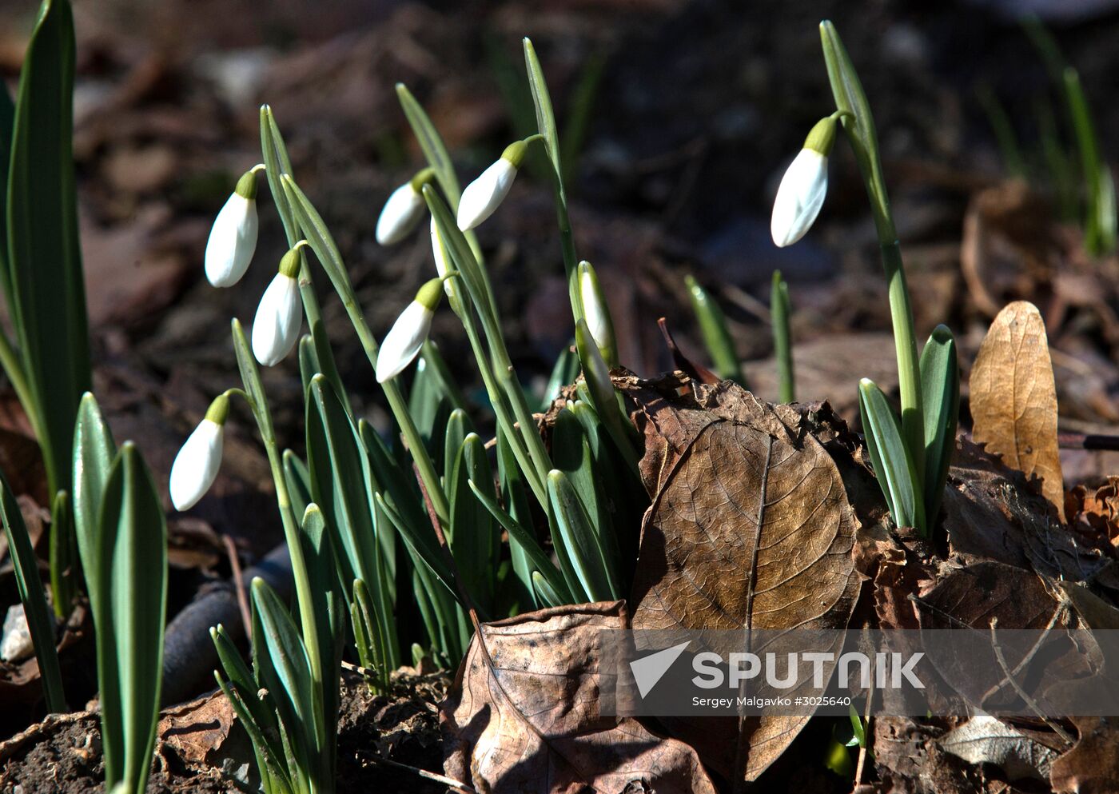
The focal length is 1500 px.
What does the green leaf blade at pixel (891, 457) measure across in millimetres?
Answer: 7 millimetres
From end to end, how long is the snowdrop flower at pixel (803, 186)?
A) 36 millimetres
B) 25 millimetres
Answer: B
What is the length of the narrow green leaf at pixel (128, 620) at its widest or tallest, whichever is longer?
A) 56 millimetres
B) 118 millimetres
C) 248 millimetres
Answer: A
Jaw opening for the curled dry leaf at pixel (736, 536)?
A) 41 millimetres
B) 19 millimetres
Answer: A
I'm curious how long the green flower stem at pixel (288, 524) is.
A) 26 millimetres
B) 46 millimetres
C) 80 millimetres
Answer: C
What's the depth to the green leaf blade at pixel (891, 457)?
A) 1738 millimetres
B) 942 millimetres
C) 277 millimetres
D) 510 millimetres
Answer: C
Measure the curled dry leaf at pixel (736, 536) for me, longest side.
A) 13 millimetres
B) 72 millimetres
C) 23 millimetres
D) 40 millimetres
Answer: B
